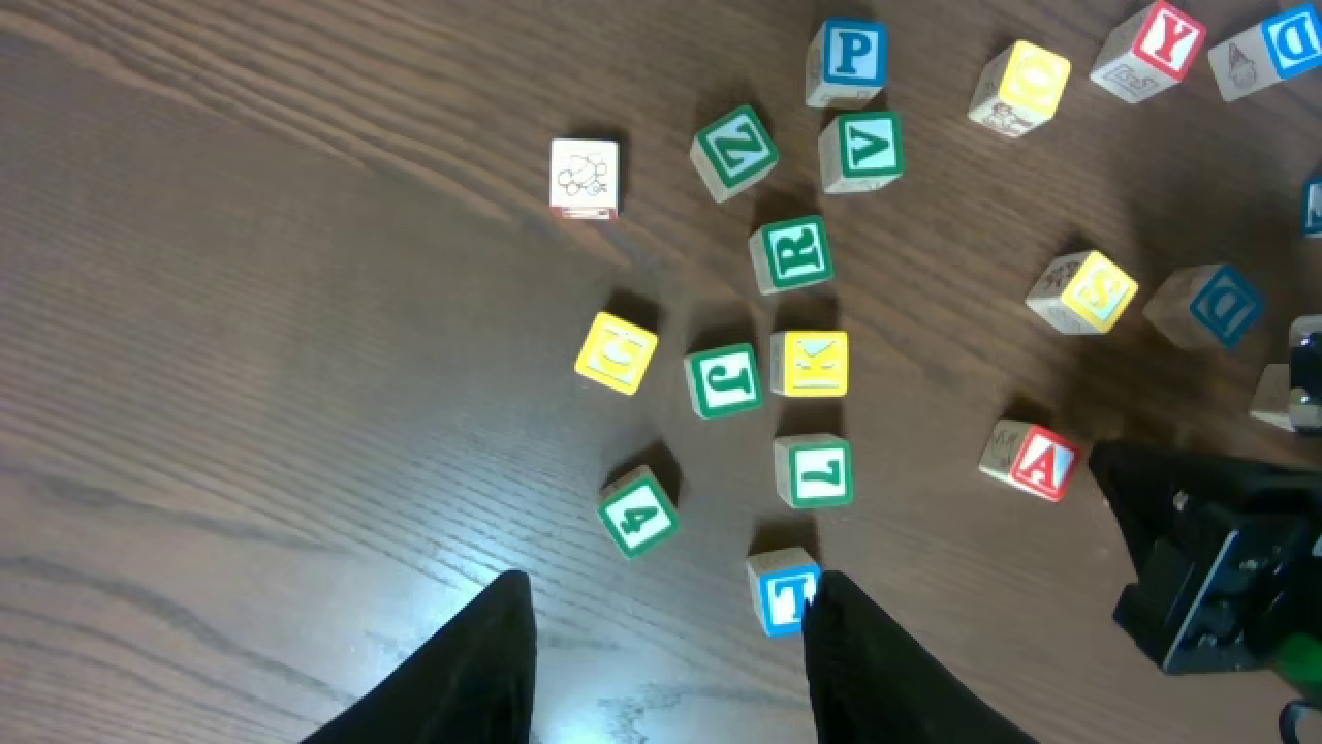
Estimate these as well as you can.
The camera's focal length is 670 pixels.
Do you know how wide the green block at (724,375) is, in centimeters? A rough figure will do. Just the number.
3
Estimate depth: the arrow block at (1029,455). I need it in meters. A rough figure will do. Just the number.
0.32
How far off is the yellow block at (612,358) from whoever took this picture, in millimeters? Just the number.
306
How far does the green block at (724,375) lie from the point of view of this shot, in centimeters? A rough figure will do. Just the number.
31
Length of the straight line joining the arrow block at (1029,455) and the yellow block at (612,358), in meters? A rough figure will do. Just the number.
0.21
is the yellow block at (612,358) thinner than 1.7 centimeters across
No.
